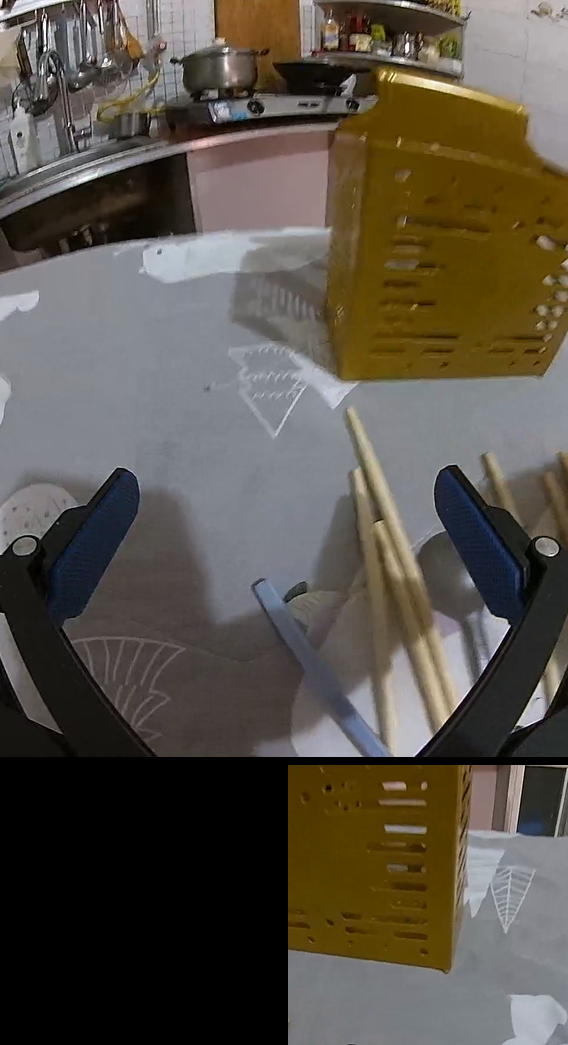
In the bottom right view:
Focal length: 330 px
What distance separates the yellow slotted utensil holder near [336, 845] from the camera?
=> 0.159 meters.
how far away is the spot at [505, 776] from the camera in this shot
=> 1.190 meters.
From the camera's point of view, how much farther is the spot at [493, 912] than the spot at [541, 1038]?
=> 0.086 meters.
0.48 meters — is the spot at [531, 767] closer than that to the camera? (Y/N)
=> N.
Which one is less deep in the scene, the spot at [461, 831] or the spot at [519, 966]?
=> The spot at [461, 831].
